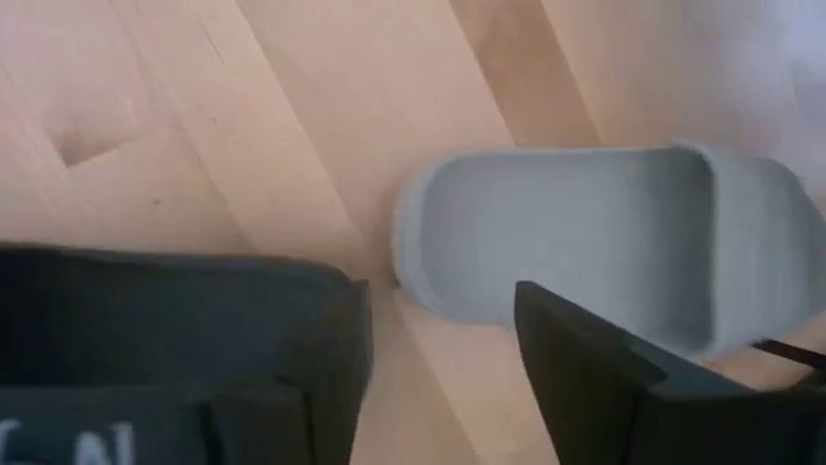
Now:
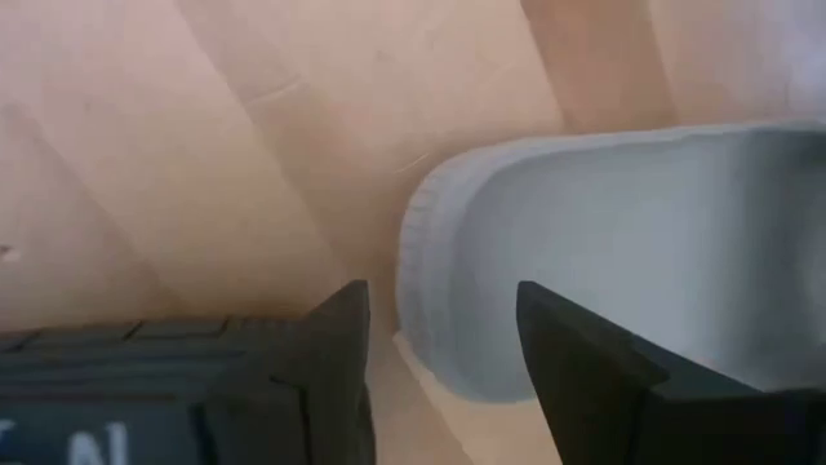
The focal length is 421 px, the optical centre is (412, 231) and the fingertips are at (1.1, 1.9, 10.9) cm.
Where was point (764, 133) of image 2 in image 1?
[654, 154]
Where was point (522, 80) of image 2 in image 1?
[477, 109]
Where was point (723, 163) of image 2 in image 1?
[623, 174]
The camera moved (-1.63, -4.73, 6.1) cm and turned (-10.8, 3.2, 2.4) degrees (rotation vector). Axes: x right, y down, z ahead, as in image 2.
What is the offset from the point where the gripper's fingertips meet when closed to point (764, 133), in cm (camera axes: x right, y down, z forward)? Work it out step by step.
Match in image 1: (654, 154)
Lens distortion: small
Corrected for the turn = (654, 154) rotated by (10.8, -3.2, -2.4) degrees = (631, 62)
Parallax in x = 631 - 764 = -133 px
Pixels from centre = 631 - 412 = 219 px
Depth = (focal length × move right - pixels from centre × move ahead) / parallax = (421 × (-1.63) - 219 × 6.1) / (-133) = (-686.23 - 1335.9) / (-133) = -2022.13 / (-133) = 15.2 cm
Right of the camera ≈ 12.9 cm
Down from the camera ≈ -3.6 cm
From the fingertips = (right, down, depth) - fingertips = (12.9, -3.6, 15.2) - (1.1, 1.9, 10.9) = (11.8, -5.5, 4.3) cm
Is that point where the fingertips would close? no
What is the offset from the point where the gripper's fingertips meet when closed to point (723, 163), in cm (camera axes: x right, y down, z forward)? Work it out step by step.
Match in image 1: (623, 174)
Lens distortion: small
Corrected for the turn = (623, 174) rotated by (10.8, -3.2, -2.4) degrees = (599, 84)
Parallax in x = 599 - 723 = -124 px
Pixels from centre = 599 - 412 = 187 px
Depth = (focal length × move right - pixels from centre × move ahead) / parallax = (421 × (-1.63) - 187 × 6.1) / (-124) = (-686.23 - 1140.7) / (-124) = -1826.93 / (-124) = 14.7 cm
Right of the camera ≈ 11.0 cm
Down from the camera ≈ -2.4 cm
From the fingertips = (right, down, depth) - fingertips = (11.0, -2.4, 14.7) - (1.1, 1.9, 10.9) = (9.9, -4.3, 3.8) cm
Is that point where the fingertips would close? no
